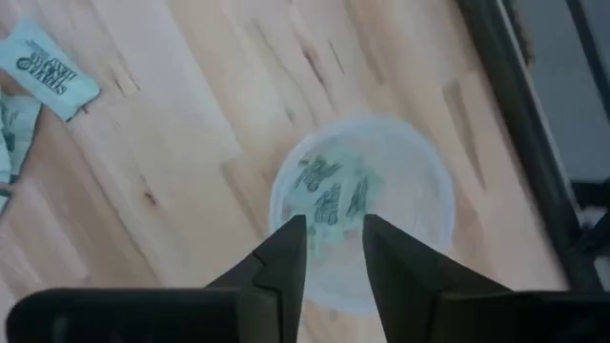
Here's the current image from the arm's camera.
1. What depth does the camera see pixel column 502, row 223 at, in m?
0.289
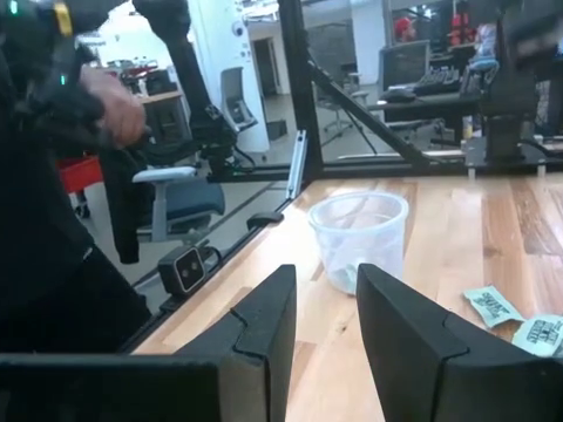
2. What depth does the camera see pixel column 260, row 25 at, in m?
4.592
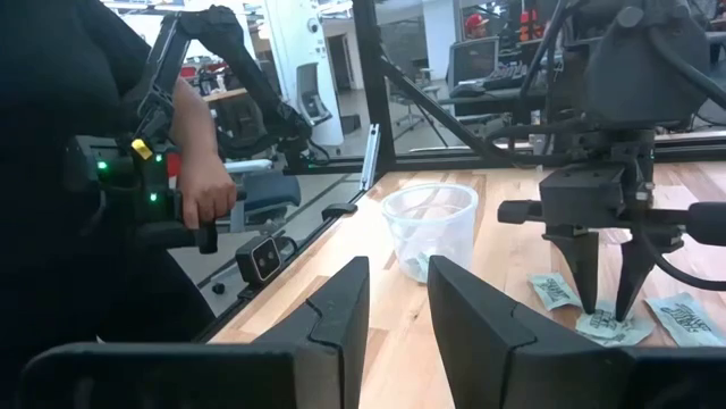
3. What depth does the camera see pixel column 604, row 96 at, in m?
0.230
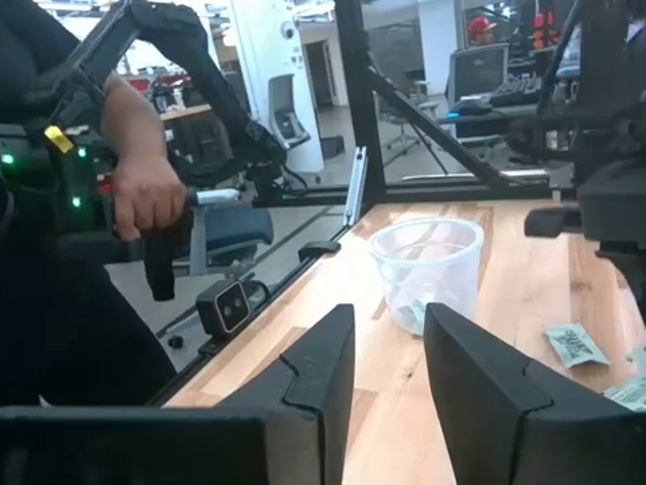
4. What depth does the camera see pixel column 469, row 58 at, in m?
2.681
